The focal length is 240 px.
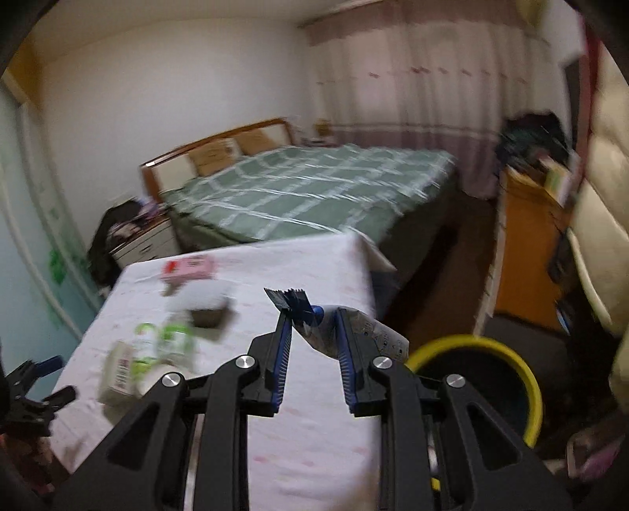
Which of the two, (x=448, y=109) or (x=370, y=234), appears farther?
(x=448, y=109)

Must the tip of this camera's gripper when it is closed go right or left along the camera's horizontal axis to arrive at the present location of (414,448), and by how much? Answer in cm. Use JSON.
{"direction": "right", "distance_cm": 2.4}

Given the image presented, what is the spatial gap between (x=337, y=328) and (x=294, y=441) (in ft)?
0.578

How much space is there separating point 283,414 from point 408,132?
9.803ft

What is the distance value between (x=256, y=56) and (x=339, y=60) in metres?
1.080

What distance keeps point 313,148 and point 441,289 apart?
198.6cm

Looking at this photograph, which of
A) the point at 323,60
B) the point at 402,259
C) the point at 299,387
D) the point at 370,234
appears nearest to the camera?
the point at 299,387

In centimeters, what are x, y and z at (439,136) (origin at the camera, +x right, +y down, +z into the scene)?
(142.8, -134.8, 219.3)

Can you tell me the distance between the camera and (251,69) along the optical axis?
2.243 m

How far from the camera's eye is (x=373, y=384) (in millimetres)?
70

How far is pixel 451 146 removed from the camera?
2143 millimetres

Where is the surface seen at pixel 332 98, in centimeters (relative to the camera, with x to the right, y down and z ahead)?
(28.6, -217.4, 279.8)

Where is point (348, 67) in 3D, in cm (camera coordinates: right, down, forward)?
(47.8, -244.9, 239.1)

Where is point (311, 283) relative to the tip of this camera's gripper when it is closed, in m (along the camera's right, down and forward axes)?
(-0.002, 0.007, 0.261)

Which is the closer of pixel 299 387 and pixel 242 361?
pixel 242 361

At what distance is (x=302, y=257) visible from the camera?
1.452ft

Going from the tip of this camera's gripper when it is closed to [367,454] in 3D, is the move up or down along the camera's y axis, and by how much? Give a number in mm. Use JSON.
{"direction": "down", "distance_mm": 153}

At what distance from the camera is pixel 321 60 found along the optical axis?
2.533 meters

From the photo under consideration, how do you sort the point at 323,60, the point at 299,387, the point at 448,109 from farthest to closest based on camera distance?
1. the point at 323,60
2. the point at 448,109
3. the point at 299,387

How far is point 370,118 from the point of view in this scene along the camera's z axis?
2.637 metres

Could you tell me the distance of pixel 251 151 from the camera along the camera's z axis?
2396 mm

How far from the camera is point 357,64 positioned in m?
2.293

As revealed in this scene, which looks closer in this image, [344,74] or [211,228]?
[211,228]

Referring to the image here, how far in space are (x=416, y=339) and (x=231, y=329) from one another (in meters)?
1.037

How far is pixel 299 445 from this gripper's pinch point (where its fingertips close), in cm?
16.3

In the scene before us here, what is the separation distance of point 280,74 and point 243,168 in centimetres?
167.9

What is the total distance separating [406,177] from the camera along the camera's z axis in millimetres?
1271
